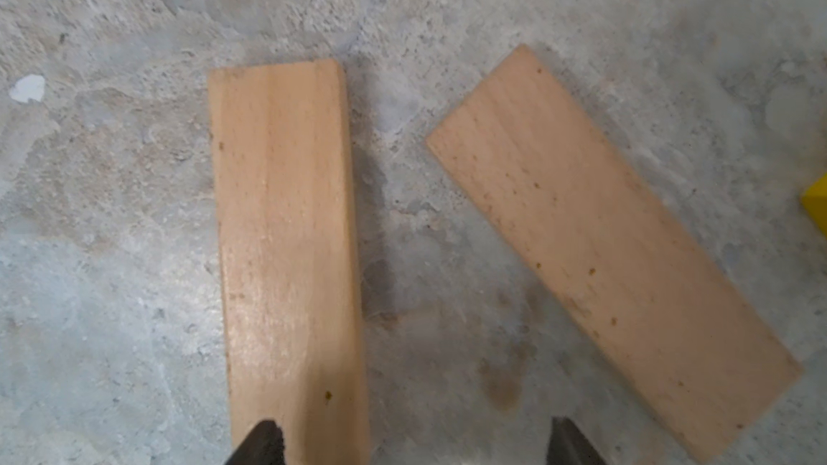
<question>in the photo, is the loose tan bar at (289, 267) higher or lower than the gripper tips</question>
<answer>Higher.</answer>
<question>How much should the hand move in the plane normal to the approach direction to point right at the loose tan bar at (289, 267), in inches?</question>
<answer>1.1 in to the left and 0.8 in up.</answer>
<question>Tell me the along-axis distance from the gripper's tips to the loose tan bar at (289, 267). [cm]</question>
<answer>About 2.4 cm.</answer>
